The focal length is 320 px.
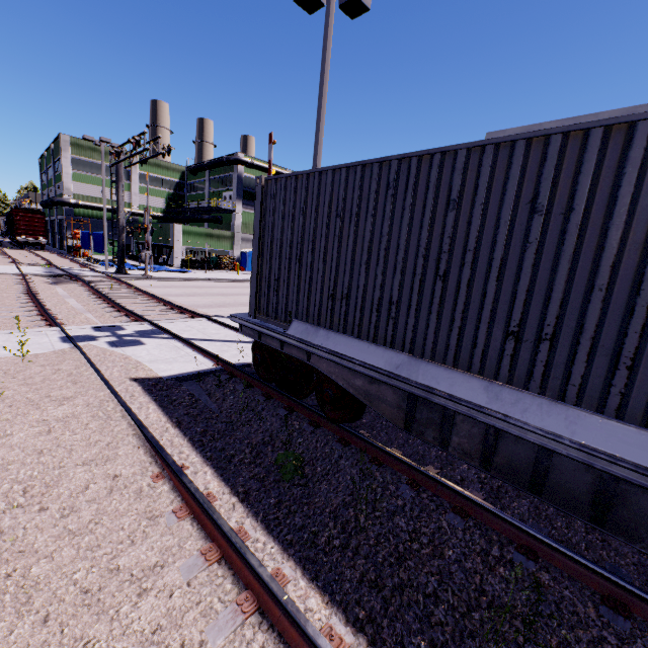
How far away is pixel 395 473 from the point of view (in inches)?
174

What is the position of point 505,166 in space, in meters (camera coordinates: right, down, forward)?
(1.78, -1.54, 3.17)

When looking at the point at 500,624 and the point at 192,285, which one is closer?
the point at 500,624

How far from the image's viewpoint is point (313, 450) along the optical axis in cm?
486

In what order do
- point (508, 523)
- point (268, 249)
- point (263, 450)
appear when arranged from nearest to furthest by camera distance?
point (508, 523), point (263, 450), point (268, 249)

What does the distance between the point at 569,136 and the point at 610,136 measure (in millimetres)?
283

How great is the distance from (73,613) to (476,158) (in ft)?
17.3

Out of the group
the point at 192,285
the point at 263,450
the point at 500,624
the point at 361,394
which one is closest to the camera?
the point at 500,624

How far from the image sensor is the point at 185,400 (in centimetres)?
595

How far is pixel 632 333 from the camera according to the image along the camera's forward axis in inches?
102

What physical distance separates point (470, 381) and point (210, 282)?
26.8m

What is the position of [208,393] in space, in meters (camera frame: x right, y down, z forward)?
(-2.37, 1.42, 6.62)

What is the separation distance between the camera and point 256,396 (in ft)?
21.2

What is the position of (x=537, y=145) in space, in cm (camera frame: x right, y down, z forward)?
(196, -164, 298)

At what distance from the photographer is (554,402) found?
2.96 m

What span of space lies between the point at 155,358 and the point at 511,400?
756 centimetres

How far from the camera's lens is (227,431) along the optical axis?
202 inches

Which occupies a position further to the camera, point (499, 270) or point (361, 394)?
point (361, 394)

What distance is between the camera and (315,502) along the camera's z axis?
3.90 meters

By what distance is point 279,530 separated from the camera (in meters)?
3.34

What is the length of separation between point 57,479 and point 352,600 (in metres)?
3.46

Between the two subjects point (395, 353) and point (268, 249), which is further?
point (268, 249)

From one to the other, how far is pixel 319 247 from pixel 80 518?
433 cm
